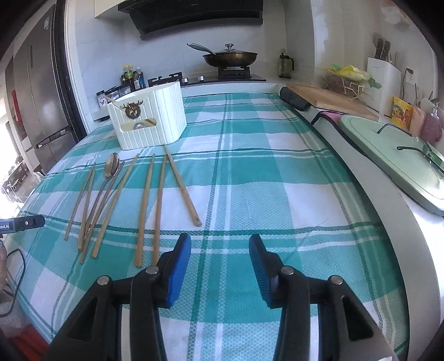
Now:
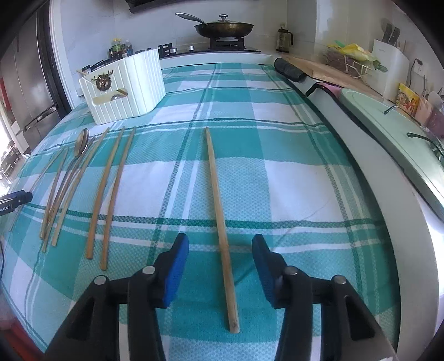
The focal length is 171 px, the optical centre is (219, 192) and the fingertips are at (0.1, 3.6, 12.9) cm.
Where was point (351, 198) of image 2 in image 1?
[353, 207]
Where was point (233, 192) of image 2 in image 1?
[263, 208]
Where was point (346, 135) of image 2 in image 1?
[346, 157]
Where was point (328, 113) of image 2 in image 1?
[330, 139]
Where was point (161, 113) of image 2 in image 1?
[187, 143]
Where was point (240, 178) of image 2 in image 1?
[266, 198]
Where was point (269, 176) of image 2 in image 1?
[288, 195]
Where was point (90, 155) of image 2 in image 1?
[124, 177]
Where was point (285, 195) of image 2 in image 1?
[302, 209]
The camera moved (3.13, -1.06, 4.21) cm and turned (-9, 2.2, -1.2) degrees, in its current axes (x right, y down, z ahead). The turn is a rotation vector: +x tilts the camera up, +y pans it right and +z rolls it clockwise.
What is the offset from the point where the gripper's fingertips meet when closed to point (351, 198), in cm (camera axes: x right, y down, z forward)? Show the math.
In image 1: (353, 207)
Lens distortion: too large to triangulate
Estimated depth: about 14.3 cm
Right of the camera: about 14.3 cm
Down from the camera: about 0.7 cm
Offset = (right, down, depth) - fingertips = (14.3, 0.7, 14.3) - (0.1, 3.6, 12.9) = (14.2, -2.9, 1.4) cm
Between the fingers? no
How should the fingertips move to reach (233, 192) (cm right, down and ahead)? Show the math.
In image 1: (263, 208)
Lens distortion: small
Corrected for the turn = (263, 208) rotated by (9, -2.2, 1.2) degrees = (256, 182)
Shift in x = 256 - 233 = 23 px
Pixels from centre = 256 - 219 = 37 px
Depth = (focal length * move right - pixels from centre * move ahead) / shift = (171 * 3.13 - 37 * 4.21) / 23 = (535.23 - 155.77) / 23 = 379.46 / 23 = 16.5 cm
Right of the camera = (x - centre x) * depth / focal length = (233 - 219) * 16.5 / 171 = 1.4 cm
Down from the camera = (y - centre y) * depth / focal length = (192 - 192) * 16.5 / 171 = 0.0 cm
Offset = (right, down, depth) - fingertips = (1.4, 0.0, 16.5) - (0.1, 3.6, 12.9) = (1.3, -3.6, 3.6) cm
Between the fingers? no
